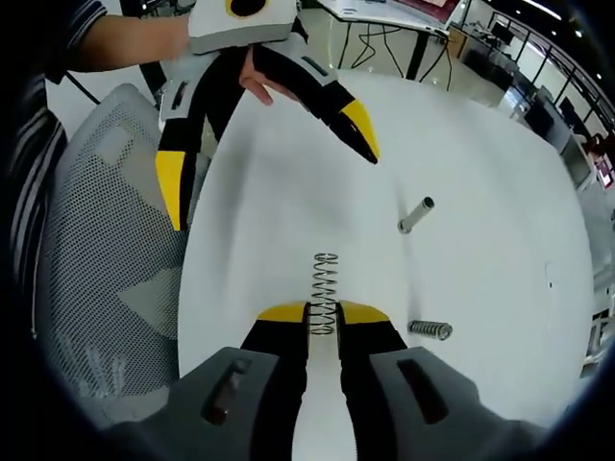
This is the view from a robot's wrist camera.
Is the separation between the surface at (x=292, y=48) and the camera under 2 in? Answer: No.
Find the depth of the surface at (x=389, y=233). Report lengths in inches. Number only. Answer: 8.2
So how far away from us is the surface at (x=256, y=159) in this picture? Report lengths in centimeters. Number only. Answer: 24.7
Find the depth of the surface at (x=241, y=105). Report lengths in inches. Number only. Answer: 12.2
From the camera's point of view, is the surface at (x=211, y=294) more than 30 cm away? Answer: No.
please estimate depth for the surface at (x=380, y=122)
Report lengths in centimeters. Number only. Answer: 29.5
